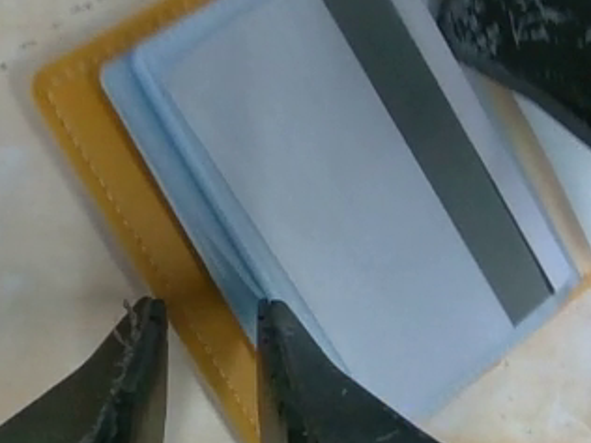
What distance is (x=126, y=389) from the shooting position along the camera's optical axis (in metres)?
0.095

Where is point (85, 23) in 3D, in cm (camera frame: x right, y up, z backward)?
(-4.0, 3.7, -14.8)

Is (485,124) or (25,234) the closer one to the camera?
(25,234)

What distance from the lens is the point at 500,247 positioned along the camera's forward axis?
0.572ft

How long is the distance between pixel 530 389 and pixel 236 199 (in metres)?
0.088

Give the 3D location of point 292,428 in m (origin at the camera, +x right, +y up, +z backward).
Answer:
(-0.001, -0.022, -0.088)

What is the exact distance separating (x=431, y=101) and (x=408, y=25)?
0.016 meters

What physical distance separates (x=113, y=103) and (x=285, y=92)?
0.106ft

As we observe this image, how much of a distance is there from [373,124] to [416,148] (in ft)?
0.035

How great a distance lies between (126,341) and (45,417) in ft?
0.095

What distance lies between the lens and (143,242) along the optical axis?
15.1 cm

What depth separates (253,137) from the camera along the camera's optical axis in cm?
15.1

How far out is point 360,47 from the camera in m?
0.158

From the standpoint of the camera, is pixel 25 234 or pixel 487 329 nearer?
pixel 25 234

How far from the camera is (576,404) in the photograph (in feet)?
0.650

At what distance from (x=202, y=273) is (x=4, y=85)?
0.051m

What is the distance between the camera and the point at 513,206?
175 millimetres

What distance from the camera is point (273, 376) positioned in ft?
0.348

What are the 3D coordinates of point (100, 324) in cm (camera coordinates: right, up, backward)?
(-3.8, -2.0, -15.3)

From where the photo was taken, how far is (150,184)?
15.0cm
